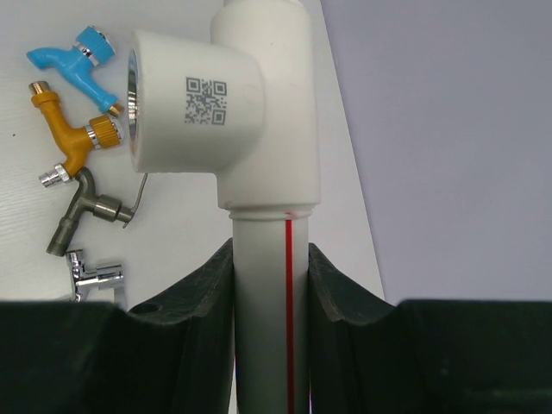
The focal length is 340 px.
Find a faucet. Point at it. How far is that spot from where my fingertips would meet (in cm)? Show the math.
Where the fingertips would meet: at (271, 247), depth ≈ 14.9 cm
Faucet: at (92, 49), depth ≈ 39.0 cm
Forward = object depth - fingertip depth = 39.0 - 14.9 = 24.1 cm
Right of the fingertips ≈ -21.3 cm
Down from the fingertips ≈ -20.1 cm
Total distance = √(forward² + right² + down²) = √(24.1² + (-21.3)² + (-20.1)²) = 37.9 cm
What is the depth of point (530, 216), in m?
0.460
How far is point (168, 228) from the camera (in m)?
0.471
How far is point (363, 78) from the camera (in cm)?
61.1
